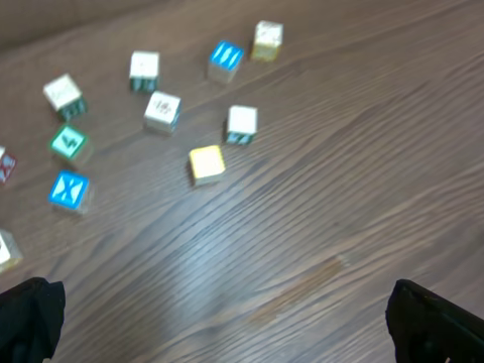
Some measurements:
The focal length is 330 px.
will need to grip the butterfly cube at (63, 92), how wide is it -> Looks like 3.2 centimetres.
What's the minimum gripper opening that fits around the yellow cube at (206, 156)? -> My estimate is 3.4 centimetres.
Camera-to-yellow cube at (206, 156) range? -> I'd estimate 34.2 centimetres.
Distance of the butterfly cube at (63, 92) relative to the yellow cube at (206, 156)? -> Approximately 16.7 centimetres.
